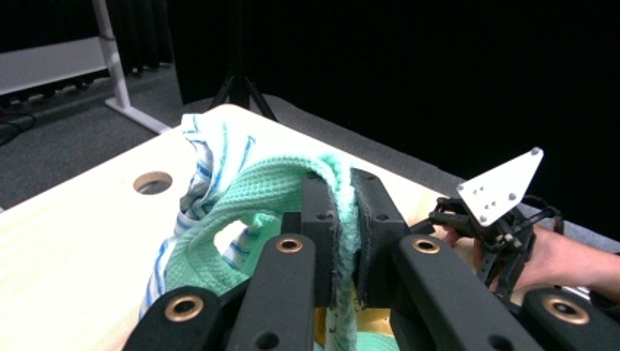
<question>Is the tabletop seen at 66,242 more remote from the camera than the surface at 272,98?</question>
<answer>No</answer>
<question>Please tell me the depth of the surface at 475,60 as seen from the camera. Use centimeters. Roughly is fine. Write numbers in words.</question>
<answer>Ninety-nine centimetres</answer>
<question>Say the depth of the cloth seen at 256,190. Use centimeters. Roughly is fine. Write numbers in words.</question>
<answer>Twelve centimetres</answer>
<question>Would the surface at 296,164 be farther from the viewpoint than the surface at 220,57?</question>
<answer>No</answer>
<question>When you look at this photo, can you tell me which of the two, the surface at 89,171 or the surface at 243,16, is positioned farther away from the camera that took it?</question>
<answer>The surface at 243,16</answer>
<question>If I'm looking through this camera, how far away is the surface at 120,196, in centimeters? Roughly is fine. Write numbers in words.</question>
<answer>Forty-one centimetres</answer>
